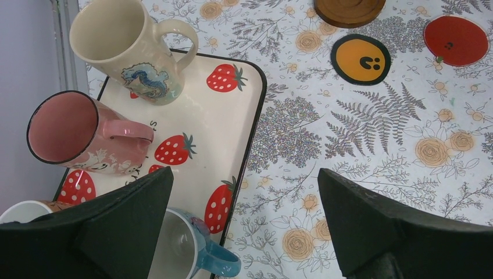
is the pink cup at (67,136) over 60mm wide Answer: Yes
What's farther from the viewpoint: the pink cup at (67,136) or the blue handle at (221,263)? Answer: pink cup
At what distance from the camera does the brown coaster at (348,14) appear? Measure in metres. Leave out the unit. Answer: 0.391
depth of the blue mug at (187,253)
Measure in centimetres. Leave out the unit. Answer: 32.7
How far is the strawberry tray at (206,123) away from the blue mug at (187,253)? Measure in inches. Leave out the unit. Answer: 7.2
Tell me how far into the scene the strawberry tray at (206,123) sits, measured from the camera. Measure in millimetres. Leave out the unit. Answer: 381
